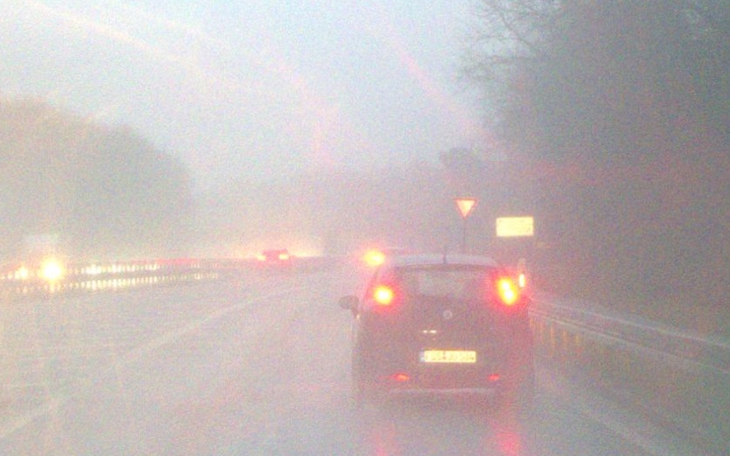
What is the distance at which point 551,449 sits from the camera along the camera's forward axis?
88.3 feet

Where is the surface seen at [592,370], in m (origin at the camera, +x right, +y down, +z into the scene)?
(2.04, 1.27, 27.05)

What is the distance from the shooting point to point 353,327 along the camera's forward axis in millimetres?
27175

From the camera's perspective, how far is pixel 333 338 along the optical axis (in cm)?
2713

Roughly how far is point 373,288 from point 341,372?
815mm

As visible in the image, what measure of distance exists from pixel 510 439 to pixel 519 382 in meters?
0.52

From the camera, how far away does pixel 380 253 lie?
27.1 meters

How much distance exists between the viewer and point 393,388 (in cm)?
2699

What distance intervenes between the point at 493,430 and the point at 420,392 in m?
0.73

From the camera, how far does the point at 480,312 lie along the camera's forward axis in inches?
1067

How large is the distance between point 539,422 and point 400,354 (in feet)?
4.53

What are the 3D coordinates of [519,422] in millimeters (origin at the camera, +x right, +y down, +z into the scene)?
(1379, 1731, 26924)

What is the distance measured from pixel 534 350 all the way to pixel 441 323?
0.88 m

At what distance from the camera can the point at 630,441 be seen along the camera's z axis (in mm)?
26926

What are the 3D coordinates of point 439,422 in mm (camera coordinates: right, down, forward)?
(666, 1734, 26983)

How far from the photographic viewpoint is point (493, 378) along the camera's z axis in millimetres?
26995

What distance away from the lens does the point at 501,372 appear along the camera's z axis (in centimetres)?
2698

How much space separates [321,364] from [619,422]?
2.71 metres
